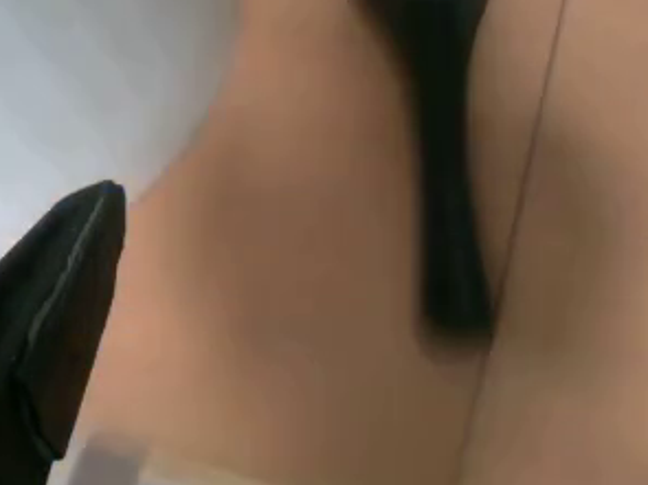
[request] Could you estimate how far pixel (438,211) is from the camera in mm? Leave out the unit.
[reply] 209
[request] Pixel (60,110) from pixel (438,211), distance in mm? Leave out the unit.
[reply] 105
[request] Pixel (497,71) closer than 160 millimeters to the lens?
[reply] No
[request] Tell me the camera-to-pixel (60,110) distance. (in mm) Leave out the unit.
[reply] 174
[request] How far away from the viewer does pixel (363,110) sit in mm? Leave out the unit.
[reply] 231
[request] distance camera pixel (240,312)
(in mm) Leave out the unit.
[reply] 209
